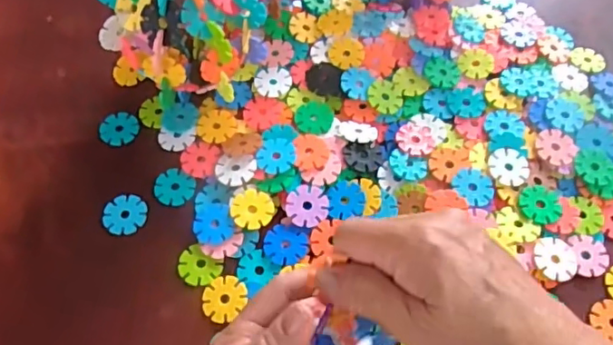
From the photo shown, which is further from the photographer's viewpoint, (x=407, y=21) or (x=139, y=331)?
(x=407, y=21)

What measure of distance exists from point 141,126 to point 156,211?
80mm

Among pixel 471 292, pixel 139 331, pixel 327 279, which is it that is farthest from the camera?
pixel 139 331

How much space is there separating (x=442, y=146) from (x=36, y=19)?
386 millimetres

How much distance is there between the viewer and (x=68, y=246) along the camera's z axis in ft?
1.362

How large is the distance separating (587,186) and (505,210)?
2.77 inches

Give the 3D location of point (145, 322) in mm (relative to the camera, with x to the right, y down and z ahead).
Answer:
(-110, 102, 388)

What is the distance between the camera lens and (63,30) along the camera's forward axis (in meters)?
0.524

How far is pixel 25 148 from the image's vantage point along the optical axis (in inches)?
17.79

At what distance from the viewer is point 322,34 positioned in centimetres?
50.4

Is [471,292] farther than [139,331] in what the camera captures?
No

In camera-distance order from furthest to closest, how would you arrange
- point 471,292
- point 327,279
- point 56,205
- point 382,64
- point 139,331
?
point 382,64 → point 56,205 → point 139,331 → point 327,279 → point 471,292

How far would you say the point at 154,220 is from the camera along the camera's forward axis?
43.0 centimetres

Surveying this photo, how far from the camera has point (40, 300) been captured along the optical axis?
0.391 metres

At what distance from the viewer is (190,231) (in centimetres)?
42.4

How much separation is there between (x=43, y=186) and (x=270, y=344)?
273 millimetres

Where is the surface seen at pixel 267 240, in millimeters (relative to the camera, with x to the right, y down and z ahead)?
(-29, 49, 419)

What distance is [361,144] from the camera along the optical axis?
0.452 metres

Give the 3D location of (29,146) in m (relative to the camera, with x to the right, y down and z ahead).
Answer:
(-0.221, -0.021, 0.453)

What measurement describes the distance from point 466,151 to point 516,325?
0.239 meters

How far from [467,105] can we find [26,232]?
0.359 m

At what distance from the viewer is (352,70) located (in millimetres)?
483

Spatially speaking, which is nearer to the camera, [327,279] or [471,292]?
[471,292]
